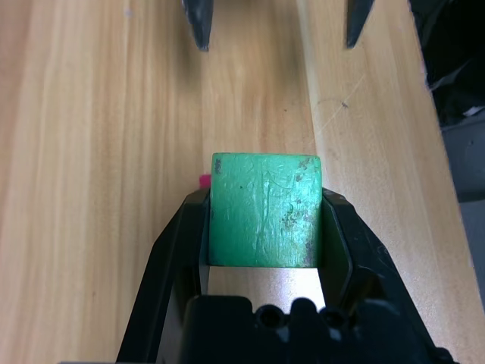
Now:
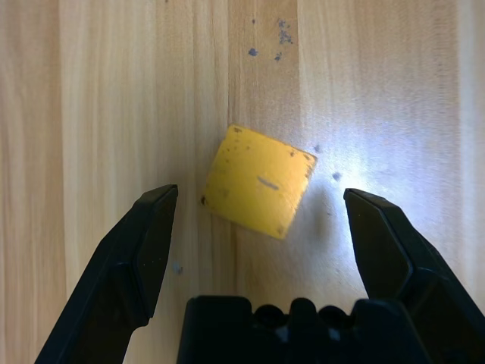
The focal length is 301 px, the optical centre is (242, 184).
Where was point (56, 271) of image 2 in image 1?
out of view
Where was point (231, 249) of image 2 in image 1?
out of view
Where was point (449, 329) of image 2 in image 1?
on the gripper
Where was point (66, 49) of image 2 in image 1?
out of view
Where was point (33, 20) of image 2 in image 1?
out of view
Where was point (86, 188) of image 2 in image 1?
out of view
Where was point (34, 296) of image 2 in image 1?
out of view
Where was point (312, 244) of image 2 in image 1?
out of view
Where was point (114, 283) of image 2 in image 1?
on the gripper
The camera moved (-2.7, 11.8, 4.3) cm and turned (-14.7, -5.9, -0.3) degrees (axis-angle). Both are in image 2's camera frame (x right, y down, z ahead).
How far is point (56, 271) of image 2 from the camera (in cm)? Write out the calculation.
In image 1: out of view, so can't triangulate
Depth ≈ 17.7 cm
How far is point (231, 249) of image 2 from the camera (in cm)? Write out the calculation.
In image 1: out of view, so can't triangulate
Depth ≈ 16.5 cm
